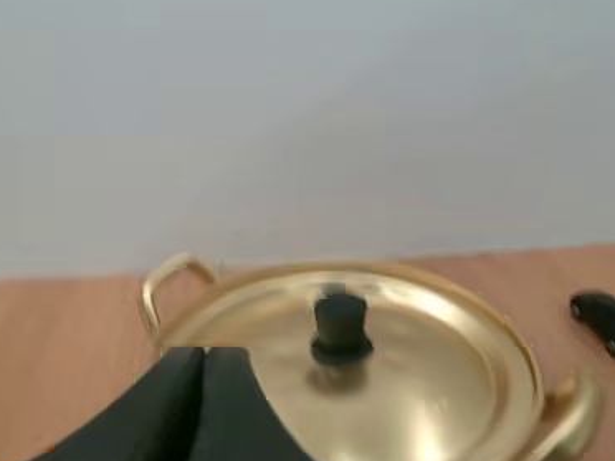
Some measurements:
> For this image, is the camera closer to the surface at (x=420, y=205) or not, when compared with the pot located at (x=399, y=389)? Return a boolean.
false
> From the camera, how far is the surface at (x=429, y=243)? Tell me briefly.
Close to 20.7in.
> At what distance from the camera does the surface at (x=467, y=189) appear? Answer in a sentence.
The depth is 20.0in.
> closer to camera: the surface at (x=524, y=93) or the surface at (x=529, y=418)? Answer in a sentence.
The surface at (x=529, y=418) is the nearer one.
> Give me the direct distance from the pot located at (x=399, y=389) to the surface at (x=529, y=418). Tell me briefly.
Somewhere around 2.0in.
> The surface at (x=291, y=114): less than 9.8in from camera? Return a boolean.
false
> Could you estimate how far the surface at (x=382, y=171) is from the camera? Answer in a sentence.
I'd estimate 19.4in.
